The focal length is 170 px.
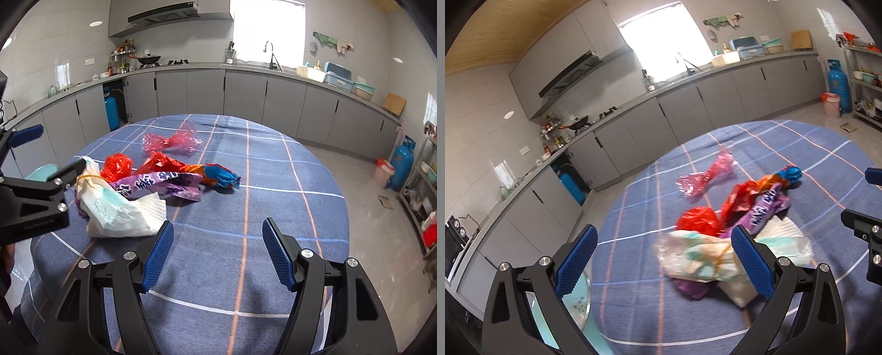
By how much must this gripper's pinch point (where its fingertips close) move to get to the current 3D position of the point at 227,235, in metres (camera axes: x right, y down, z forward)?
(0.012, 0.029, 0.058)

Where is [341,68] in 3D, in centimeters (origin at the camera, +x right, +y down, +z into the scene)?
(159.6, -141.4, 134.3)

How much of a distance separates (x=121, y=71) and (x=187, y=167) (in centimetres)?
271.0

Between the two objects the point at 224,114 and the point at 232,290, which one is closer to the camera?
the point at 232,290

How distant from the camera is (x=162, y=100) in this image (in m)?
1.789

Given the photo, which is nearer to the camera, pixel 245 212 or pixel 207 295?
pixel 207 295

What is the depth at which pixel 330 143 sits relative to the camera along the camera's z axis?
1.682m

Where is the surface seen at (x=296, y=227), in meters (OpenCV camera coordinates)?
(0.102, 0.061, 0.191)

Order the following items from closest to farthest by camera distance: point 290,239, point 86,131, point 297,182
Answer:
point 290,239
point 297,182
point 86,131

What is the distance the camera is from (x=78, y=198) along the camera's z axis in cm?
14.1

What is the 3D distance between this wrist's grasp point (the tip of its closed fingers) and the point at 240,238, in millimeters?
69

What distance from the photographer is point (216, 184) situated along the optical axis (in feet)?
0.813

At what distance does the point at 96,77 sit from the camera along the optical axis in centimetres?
136.9

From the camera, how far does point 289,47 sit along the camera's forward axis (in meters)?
1.537

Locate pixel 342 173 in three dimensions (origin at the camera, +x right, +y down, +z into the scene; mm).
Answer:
(1335, -66, 1413)

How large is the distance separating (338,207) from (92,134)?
198.5 cm

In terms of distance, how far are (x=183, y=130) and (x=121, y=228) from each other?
1.099 ft

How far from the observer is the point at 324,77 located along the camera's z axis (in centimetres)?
142.7

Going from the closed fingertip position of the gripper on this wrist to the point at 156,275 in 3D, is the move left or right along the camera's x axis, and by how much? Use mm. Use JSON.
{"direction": "left", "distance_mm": 32}

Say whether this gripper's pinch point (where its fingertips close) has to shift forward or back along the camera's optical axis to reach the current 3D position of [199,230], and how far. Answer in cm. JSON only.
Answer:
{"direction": "forward", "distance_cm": 6.4}

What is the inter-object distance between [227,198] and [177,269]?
123 millimetres

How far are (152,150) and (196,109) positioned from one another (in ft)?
5.422

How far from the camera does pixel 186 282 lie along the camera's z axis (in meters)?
0.137

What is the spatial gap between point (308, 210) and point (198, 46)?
2448mm

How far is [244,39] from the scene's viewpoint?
161.3 centimetres

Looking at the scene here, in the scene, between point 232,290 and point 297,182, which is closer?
point 232,290

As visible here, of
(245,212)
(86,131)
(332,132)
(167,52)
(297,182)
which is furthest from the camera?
(167,52)
